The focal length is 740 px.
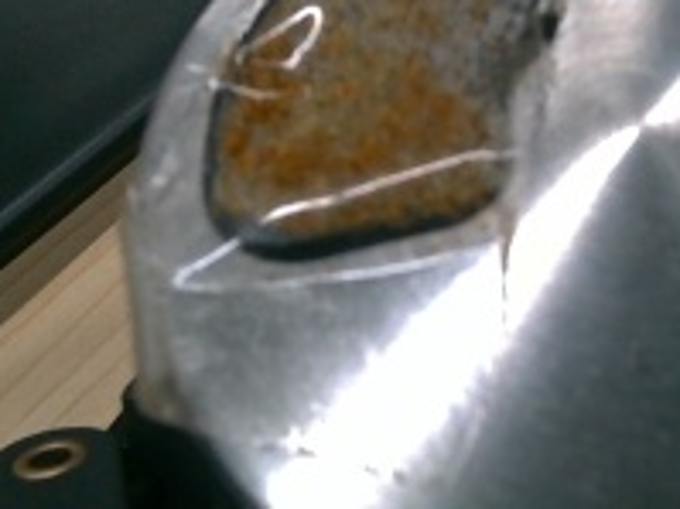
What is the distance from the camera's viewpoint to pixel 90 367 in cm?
15.0

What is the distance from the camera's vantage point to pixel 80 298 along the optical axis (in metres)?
0.158

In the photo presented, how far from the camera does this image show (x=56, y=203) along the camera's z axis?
17.0cm

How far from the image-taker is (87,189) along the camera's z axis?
0.172 m

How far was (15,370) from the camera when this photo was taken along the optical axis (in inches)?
5.95

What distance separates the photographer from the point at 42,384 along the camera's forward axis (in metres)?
0.149

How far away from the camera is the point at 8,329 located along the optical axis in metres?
0.156

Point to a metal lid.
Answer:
(674,315)
